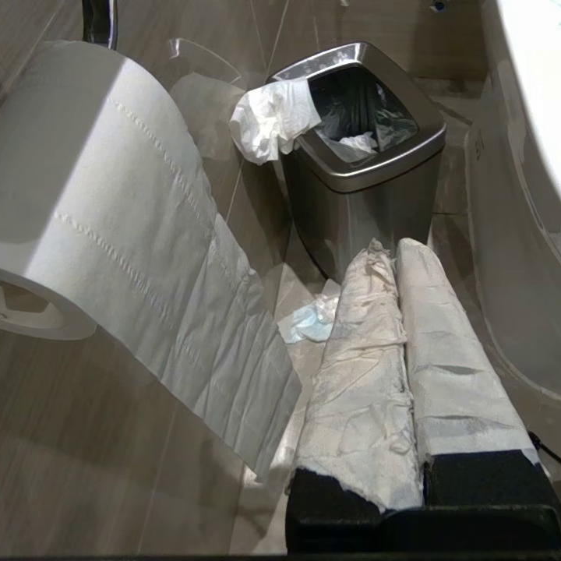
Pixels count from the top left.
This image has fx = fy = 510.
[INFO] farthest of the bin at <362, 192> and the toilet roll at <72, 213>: the bin
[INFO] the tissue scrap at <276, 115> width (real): 11 cm
